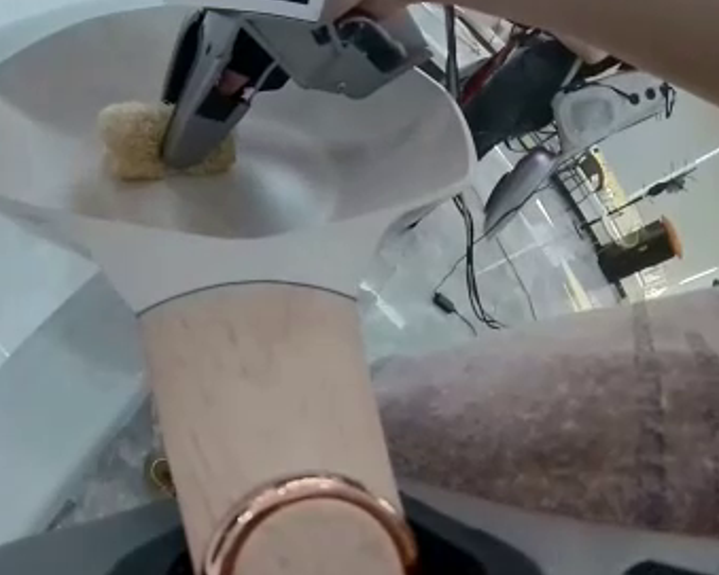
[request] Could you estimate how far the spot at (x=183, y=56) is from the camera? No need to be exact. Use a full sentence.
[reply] The spot at (x=183, y=56) lies at roughly 0.17 meters from the camera.
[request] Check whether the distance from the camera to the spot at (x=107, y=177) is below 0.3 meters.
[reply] Yes.
